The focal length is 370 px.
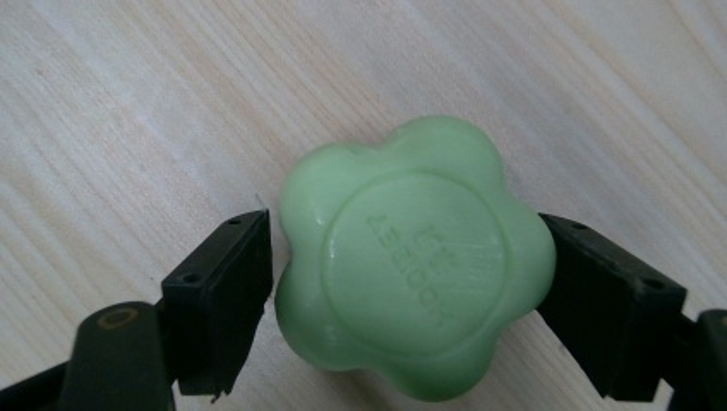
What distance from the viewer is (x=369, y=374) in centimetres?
11.6

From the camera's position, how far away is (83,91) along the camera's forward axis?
10.9 cm

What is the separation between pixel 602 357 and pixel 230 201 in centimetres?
9.9

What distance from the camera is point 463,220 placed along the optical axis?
0.231 feet

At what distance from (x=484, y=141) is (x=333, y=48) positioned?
2.28 inches

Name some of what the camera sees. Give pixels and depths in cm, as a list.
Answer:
- green flower-shaped soap (412,252): 6.9 cm

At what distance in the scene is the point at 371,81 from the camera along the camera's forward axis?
0.11 meters

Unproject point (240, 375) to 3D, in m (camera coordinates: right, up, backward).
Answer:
(-0.037, -0.052, -0.114)

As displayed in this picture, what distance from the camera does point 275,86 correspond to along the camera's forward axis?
0.363 feet

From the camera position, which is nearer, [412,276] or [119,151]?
[412,276]

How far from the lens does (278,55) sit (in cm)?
11.0

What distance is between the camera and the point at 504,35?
112 mm

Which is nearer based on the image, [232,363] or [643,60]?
[232,363]

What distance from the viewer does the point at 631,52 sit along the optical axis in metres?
0.11

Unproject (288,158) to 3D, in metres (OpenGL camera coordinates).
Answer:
(-0.022, 0.014, -0.112)

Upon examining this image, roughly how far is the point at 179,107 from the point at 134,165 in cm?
2.2

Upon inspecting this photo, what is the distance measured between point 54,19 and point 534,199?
152 mm
